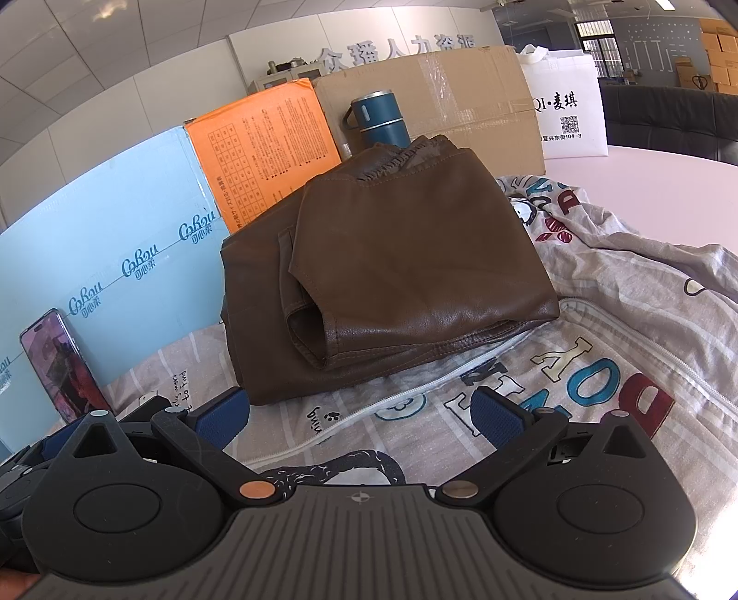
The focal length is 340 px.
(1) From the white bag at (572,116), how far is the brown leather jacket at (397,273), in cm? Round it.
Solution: 72cm
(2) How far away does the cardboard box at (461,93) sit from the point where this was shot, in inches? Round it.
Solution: 20in
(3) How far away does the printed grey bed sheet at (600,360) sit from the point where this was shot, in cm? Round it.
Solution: 18cm
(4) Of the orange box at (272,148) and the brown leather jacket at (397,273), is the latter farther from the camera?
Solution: no
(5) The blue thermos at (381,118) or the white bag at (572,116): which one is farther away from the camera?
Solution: the white bag
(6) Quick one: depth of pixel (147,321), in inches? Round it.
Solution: 15in
